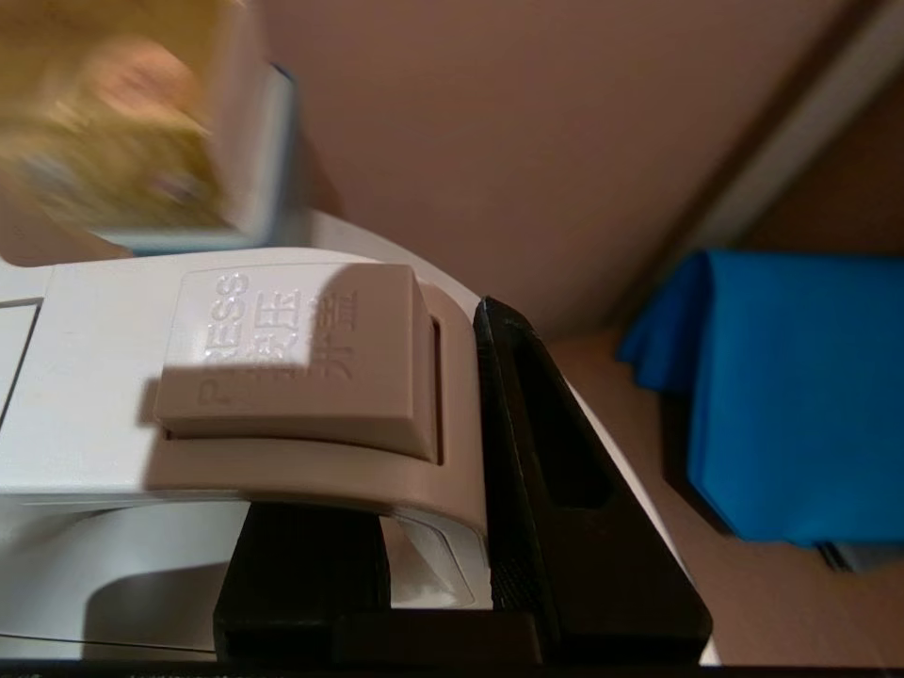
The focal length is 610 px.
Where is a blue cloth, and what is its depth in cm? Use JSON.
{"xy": [815, 347], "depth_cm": 49.2}
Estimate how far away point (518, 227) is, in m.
0.544
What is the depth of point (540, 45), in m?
0.366
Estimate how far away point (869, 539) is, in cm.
50.6
